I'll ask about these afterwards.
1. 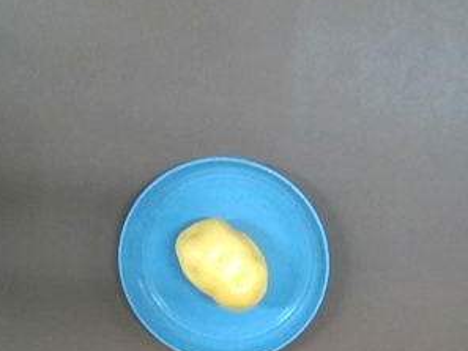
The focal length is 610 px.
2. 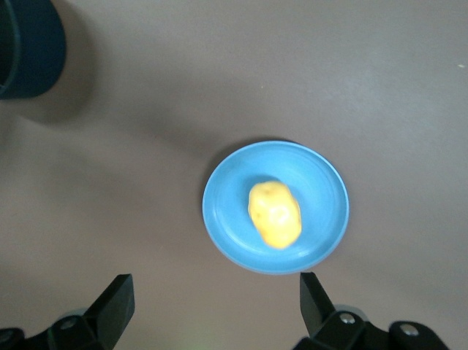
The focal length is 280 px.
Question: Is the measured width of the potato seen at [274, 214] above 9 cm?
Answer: nope

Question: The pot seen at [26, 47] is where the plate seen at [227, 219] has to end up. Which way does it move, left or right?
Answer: left

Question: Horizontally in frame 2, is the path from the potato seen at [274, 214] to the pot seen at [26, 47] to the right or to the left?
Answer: left

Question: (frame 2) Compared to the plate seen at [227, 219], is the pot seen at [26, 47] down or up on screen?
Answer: up

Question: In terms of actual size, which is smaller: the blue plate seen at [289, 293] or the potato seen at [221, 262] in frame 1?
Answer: potato

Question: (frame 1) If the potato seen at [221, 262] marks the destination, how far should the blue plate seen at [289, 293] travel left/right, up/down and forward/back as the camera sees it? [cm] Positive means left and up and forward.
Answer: (+5.9, +3.0, -4.7)

